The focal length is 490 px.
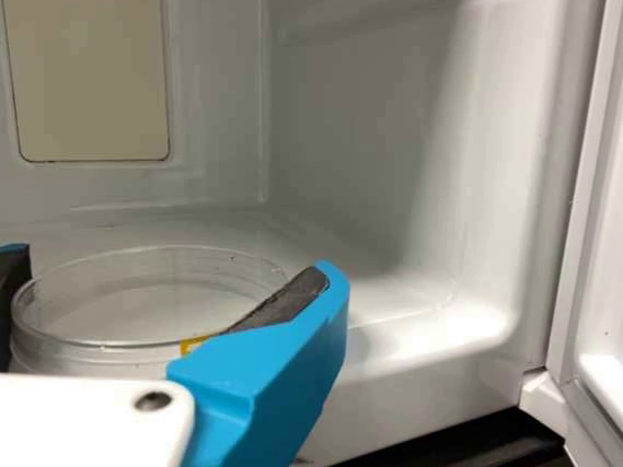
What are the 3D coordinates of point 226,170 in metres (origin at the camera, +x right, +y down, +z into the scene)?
(-0.060, -0.044, 0.343)

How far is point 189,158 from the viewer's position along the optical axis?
333 millimetres

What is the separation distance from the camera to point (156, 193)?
0.328m

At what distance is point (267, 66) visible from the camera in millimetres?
333

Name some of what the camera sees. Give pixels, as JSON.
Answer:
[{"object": "petri dish", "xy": [148, 296]}]

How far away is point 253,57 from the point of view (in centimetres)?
33.0

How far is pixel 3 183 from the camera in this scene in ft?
0.965

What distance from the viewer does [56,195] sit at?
1.002 feet

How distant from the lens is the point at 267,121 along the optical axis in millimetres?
344

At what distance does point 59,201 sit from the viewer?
307mm
